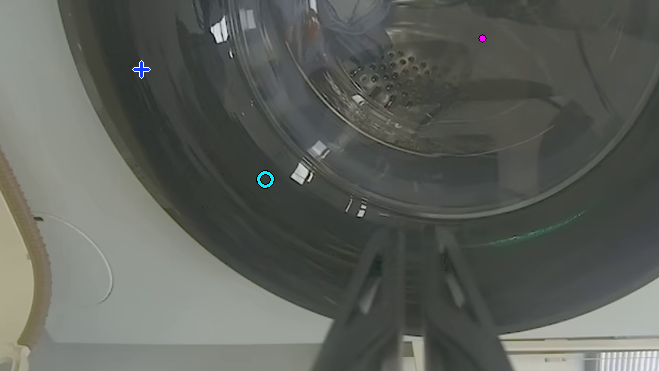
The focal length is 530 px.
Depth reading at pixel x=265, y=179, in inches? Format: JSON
{"estimate_in": 16.0}
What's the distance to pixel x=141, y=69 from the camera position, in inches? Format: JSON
{"estimate_in": 14.7}
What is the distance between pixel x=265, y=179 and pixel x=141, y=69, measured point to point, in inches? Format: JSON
{"estimate_in": 4.4}
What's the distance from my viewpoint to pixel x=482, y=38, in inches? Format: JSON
{"estimate_in": 15.1}
